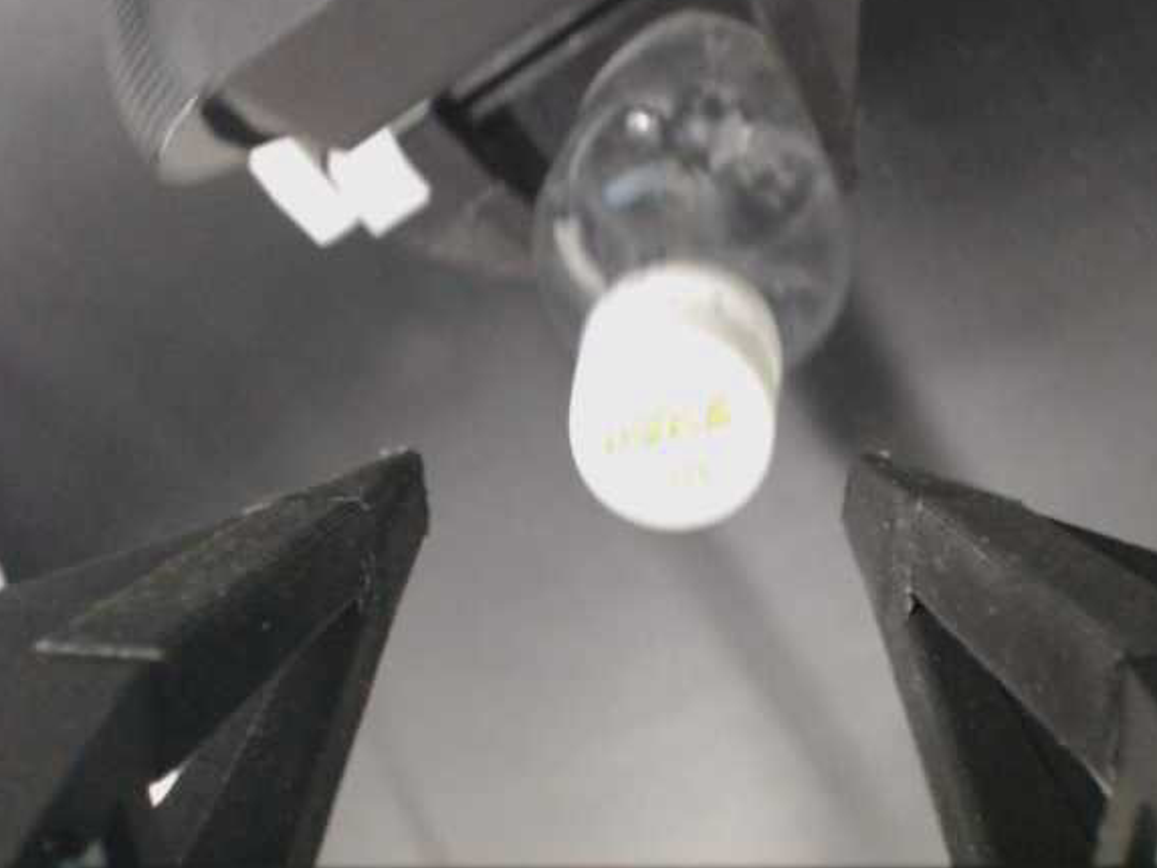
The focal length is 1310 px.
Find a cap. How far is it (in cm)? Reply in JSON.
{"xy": [677, 382], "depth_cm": 19.5}
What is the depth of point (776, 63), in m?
0.290
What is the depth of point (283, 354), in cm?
42.3
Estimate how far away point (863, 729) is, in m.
0.457
